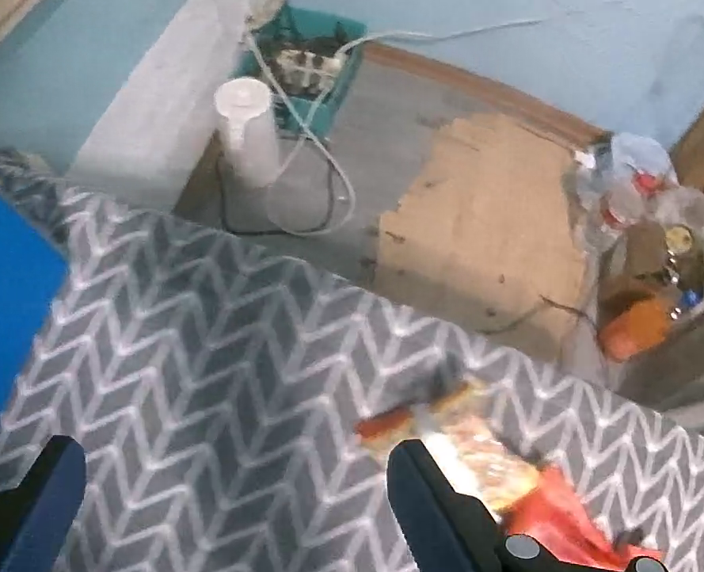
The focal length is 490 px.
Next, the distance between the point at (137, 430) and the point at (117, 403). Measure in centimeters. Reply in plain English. Close to 2.3 centimeters.
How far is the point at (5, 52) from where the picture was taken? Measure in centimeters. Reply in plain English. About 43.4 centimeters from the camera.
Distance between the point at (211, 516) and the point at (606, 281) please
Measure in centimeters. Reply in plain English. Around 112.0 centimeters.
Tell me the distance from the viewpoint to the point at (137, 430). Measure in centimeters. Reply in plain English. That's 27.9 centimeters.
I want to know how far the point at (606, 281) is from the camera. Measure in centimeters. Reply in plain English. It's about 110.5 centimeters away.
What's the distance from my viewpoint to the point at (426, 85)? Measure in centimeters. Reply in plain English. Maybe 131.7 centimeters.
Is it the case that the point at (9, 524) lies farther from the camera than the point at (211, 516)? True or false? False.
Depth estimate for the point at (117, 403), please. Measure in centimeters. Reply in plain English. Depth: 28.3 centimeters.
